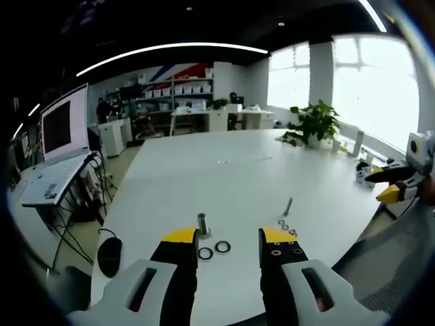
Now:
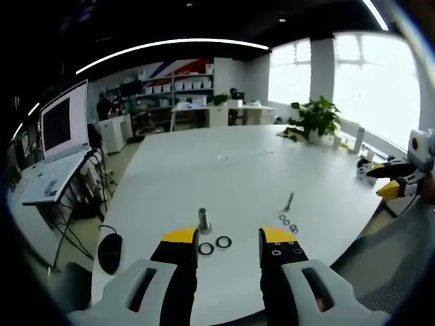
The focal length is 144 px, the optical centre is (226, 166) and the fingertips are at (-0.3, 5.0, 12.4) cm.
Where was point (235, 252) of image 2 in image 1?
[234, 257]
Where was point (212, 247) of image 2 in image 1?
[211, 252]
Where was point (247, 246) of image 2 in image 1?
[246, 250]
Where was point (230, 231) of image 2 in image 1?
[229, 236]
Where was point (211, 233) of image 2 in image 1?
[210, 238]
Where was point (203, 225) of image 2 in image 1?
[202, 230]
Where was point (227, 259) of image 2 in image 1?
[226, 263]
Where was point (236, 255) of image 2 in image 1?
[235, 259]
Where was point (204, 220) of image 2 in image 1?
[203, 225]
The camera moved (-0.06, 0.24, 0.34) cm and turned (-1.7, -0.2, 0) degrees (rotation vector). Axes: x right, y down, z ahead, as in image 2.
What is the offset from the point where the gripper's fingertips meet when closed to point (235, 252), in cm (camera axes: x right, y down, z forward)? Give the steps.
In image 1: (234, 257)
Lens distortion: too large to triangulate
Depth ≈ 26.5 cm
Right of the camera ≈ 1.9 cm
Down from the camera ≈ 18.2 cm
From the fingertips = (right, down, depth) − fingertips = (1.9, 18.2, 26.5) − (-0.3, 5.0, 12.4) = (2.2, 13.2, 14.1) cm
Between the fingers? no
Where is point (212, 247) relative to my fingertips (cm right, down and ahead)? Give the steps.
In image 1: (211, 252)
Lens distortion: too large to triangulate
Depth ≈ 27.6 cm
Right of the camera ≈ -3.1 cm
Down from the camera ≈ 17.4 cm
From the fingertips = (right, down, depth) − fingertips = (-3.1, 17.4, 27.6) − (-0.3, 5.0, 12.4) = (-2.8, 12.4, 15.2) cm
Between the fingers? no
